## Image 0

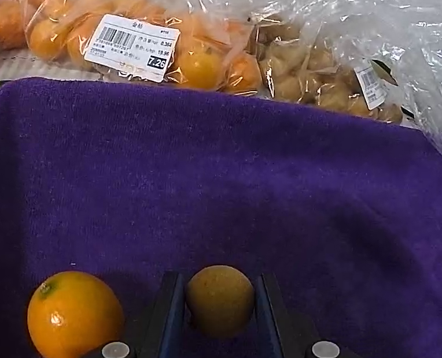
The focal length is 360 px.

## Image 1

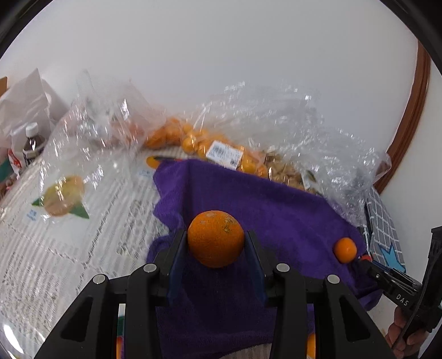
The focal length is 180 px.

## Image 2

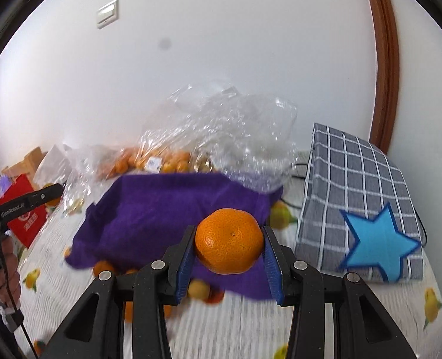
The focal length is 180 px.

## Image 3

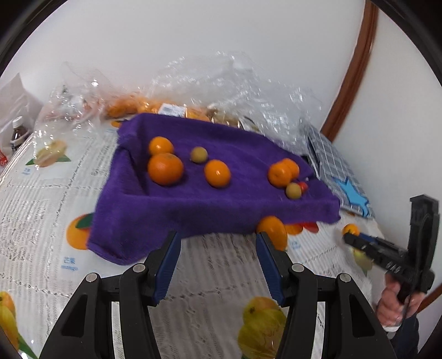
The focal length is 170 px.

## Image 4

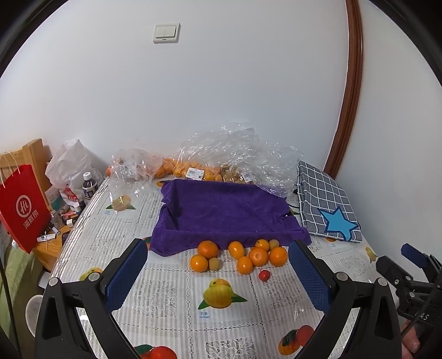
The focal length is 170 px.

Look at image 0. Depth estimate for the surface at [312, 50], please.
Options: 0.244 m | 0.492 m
0.244 m
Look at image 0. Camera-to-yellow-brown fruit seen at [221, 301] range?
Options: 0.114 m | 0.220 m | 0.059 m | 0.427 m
0.114 m
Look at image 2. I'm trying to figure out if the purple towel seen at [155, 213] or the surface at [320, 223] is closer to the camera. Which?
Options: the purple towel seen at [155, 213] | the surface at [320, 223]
the surface at [320, 223]
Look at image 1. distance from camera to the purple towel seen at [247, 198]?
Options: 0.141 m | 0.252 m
0.252 m
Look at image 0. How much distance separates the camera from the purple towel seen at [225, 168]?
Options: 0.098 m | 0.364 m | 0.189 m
0.189 m
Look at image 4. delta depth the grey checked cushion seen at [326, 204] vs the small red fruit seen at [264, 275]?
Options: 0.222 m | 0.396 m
0.222 m
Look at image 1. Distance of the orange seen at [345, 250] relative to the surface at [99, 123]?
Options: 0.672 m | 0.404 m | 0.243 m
0.404 m
